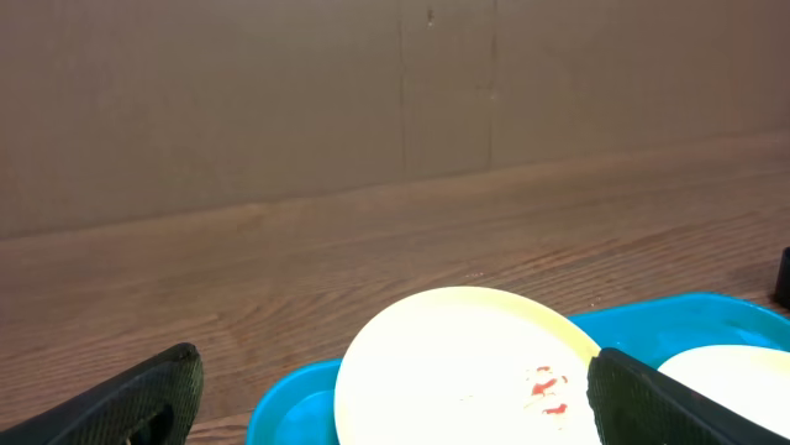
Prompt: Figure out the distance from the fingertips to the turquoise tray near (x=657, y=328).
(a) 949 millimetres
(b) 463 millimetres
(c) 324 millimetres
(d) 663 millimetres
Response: c

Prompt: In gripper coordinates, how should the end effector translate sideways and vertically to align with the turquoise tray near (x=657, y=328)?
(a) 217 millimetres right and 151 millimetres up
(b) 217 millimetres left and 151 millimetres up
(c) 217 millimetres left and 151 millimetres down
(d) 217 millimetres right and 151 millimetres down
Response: d

